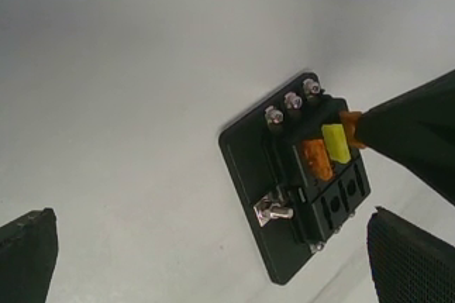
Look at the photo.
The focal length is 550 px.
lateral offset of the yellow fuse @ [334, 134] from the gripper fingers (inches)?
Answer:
Right 2.5in.
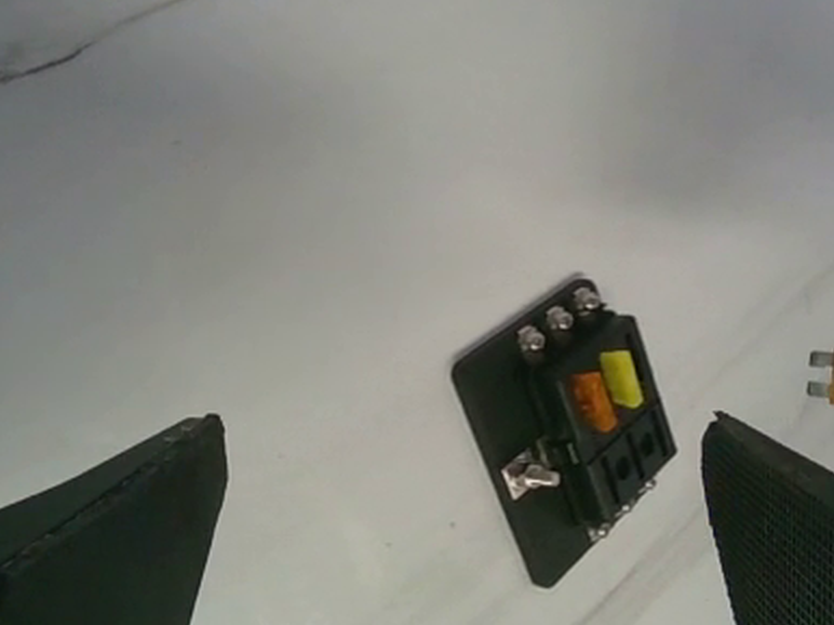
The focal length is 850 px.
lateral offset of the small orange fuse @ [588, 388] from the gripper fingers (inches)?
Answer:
Right 1.8in.
